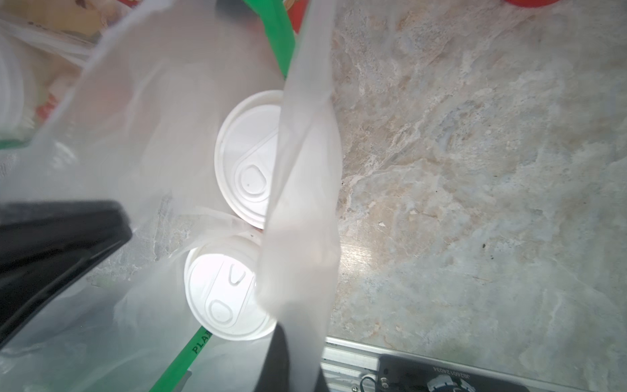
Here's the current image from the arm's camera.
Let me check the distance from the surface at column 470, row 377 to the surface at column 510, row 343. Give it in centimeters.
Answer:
7 cm
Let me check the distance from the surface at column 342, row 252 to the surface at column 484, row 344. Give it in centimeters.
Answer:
23 cm
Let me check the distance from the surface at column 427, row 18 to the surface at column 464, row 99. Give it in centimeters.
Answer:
10 cm
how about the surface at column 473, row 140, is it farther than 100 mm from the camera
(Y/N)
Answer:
Y
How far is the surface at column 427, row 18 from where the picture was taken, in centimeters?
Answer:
27 cm
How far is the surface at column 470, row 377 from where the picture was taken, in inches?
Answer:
14 in
